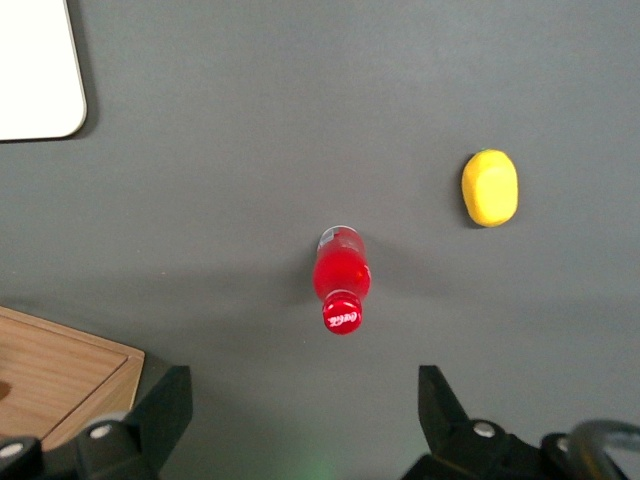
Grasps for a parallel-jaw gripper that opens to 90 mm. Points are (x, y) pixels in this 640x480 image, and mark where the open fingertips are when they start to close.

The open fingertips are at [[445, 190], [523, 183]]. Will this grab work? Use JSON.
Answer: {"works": true}

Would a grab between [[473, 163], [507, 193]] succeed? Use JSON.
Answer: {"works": false, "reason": "too_narrow"}

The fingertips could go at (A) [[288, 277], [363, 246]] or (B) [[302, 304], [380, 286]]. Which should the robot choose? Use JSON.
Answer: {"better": "B", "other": "misses"}

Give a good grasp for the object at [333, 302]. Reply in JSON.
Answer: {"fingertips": [[310, 303], [374, 299]]}

